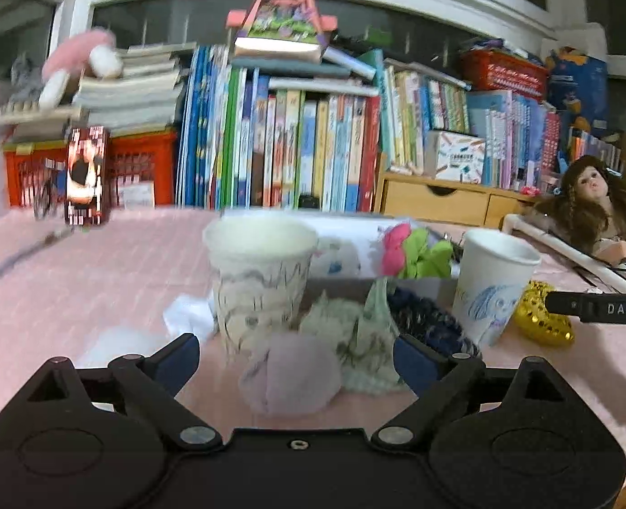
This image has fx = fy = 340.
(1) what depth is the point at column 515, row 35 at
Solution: 664 mm.
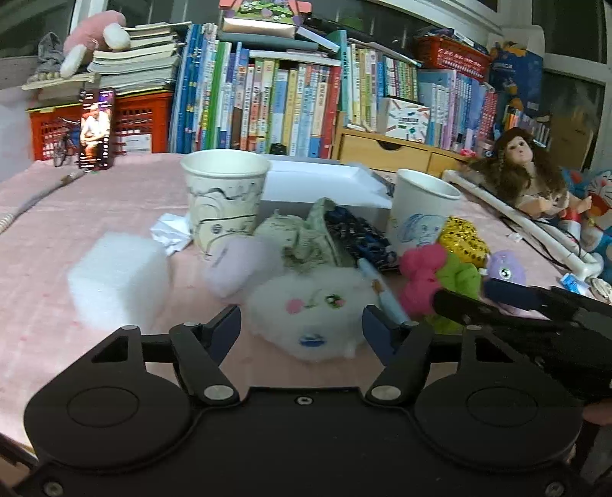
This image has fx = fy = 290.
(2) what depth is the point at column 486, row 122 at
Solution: 659 mm.
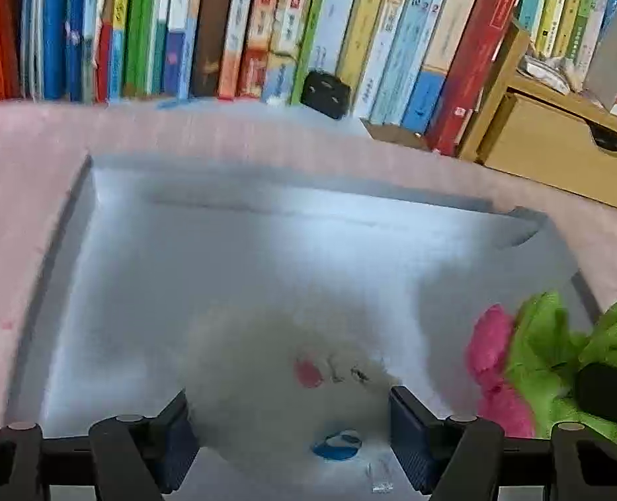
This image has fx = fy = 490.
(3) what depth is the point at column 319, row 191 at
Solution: 281 mm.
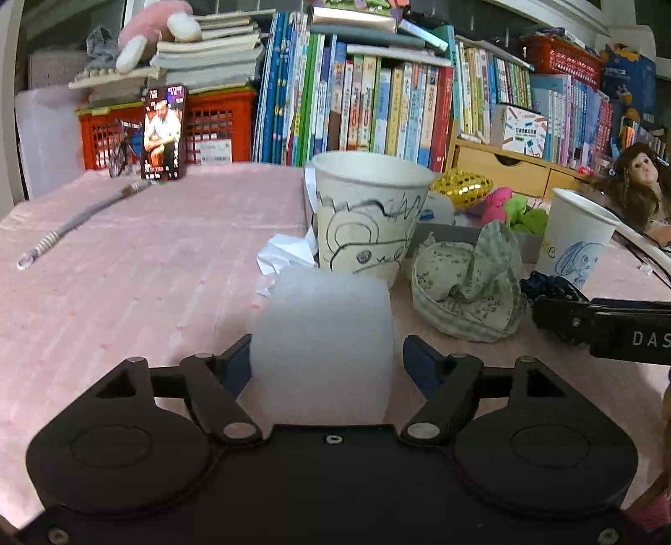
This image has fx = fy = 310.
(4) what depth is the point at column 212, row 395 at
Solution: 72 mm.
